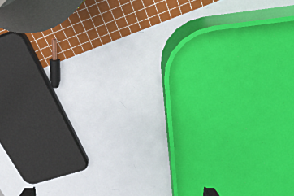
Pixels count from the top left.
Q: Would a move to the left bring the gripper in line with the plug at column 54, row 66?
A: Yes.
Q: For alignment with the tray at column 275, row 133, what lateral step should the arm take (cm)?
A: Right by 14.4 centimetres.
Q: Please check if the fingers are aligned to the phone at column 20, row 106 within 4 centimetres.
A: No.
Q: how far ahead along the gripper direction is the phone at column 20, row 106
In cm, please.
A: Approx. 13.0 centimetres.
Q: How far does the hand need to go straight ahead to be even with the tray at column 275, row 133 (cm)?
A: Approx. 13.0 centimetres.
